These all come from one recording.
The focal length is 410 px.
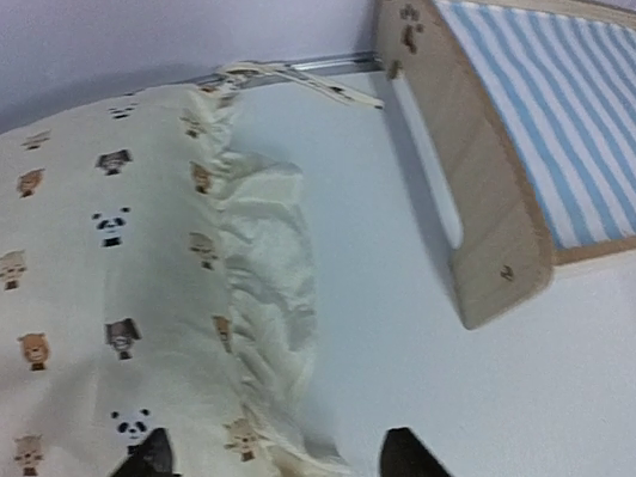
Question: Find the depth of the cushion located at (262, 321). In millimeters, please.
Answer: 324mm

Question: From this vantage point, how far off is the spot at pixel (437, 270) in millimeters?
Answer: 385mm

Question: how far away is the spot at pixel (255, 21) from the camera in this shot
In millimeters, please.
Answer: 444mm

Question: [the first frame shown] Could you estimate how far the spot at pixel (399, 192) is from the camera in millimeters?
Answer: 418mm

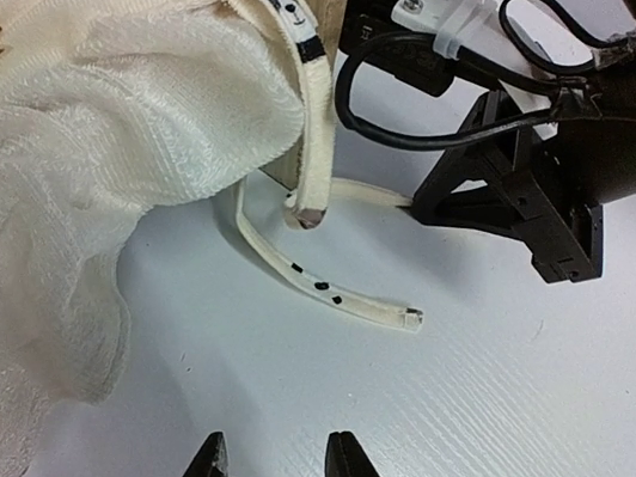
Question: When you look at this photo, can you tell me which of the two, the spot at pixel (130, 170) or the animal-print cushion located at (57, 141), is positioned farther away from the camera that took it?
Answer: The spot at pixel (130, 170)

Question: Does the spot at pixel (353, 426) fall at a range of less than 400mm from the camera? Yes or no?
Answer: Yes

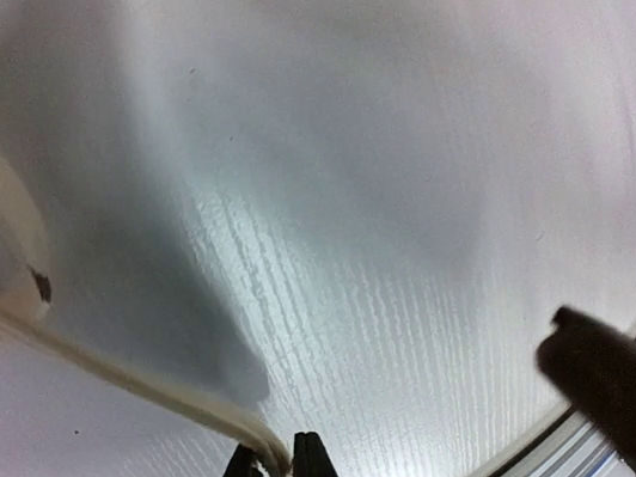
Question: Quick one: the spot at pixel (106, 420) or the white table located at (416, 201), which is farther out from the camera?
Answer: The white table located at (416, 201)

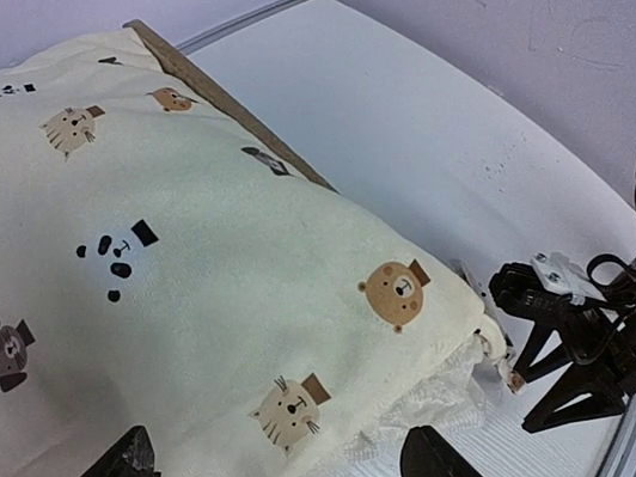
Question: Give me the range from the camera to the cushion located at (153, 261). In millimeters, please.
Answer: 149mm

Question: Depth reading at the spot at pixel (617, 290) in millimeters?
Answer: 231mm

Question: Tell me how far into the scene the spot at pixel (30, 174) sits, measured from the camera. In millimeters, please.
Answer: 158mm

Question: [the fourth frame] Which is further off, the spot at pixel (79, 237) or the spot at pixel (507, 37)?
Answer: The spot at pixel (507, 37)

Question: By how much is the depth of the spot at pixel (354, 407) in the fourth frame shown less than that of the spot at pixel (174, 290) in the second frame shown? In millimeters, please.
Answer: 41mm

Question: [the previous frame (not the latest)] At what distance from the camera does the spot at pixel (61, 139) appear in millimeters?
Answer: 76mm

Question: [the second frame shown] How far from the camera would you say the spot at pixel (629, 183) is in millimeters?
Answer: 124mm

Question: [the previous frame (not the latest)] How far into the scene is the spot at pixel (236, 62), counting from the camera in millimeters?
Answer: 88mm

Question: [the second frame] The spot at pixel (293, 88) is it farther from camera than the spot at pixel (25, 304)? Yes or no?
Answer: Yes

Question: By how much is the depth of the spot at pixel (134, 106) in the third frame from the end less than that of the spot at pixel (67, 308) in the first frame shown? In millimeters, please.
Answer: 156mm

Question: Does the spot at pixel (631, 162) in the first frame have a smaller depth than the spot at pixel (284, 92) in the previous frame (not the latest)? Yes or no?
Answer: No

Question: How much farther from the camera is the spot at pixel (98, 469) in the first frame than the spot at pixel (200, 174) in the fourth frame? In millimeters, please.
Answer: 44mm

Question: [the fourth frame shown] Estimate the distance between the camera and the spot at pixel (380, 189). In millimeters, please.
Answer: 431mm

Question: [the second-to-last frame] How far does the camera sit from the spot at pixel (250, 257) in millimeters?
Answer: 98mm

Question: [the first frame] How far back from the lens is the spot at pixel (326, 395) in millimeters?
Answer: 333mm

